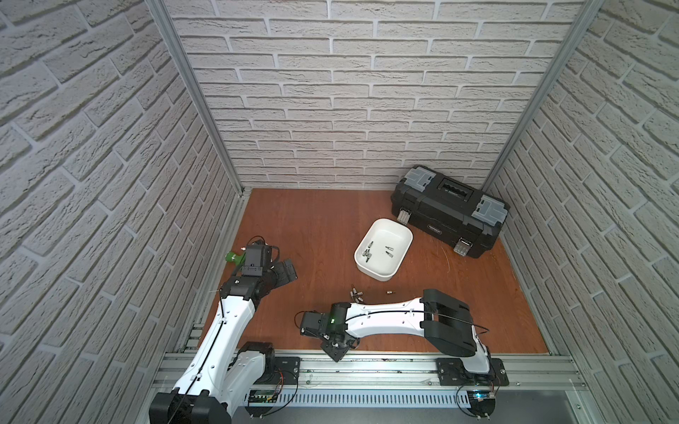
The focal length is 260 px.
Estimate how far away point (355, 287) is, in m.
0.925
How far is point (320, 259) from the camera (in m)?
0.992
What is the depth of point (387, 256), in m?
0.998
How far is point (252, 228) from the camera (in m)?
1.087
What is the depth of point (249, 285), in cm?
55.3
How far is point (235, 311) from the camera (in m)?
0.505
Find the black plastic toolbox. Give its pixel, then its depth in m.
(425, 199), 0.961 m
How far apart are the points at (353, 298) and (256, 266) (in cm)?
40.4
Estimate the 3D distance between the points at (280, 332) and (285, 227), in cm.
42.3
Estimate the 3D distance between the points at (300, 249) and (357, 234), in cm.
23.8
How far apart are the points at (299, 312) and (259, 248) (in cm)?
20.9
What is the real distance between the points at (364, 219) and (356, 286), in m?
0.307
